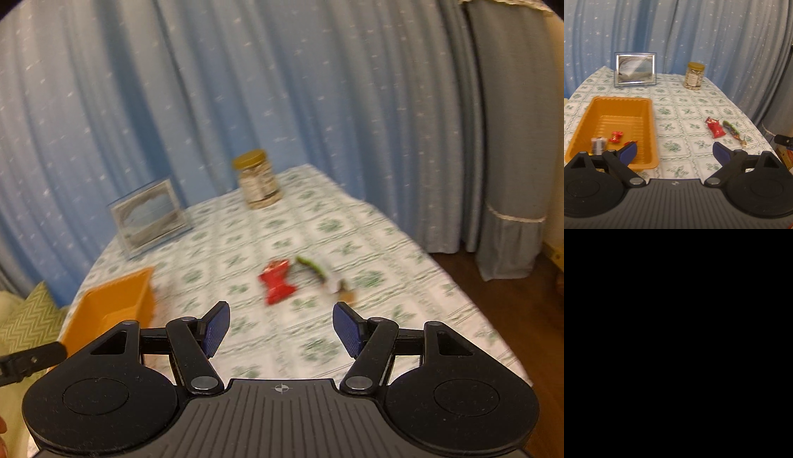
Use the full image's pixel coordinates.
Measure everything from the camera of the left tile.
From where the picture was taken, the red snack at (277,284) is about 40.1 cm away.
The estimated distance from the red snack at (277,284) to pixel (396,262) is 19.1 cm.
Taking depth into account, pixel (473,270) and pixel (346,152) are 97.9 cm apart.
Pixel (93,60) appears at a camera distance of 58.6 cm.
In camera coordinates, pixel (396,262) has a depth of 39.1 cm.
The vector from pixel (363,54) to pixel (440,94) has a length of 44.6 cm.
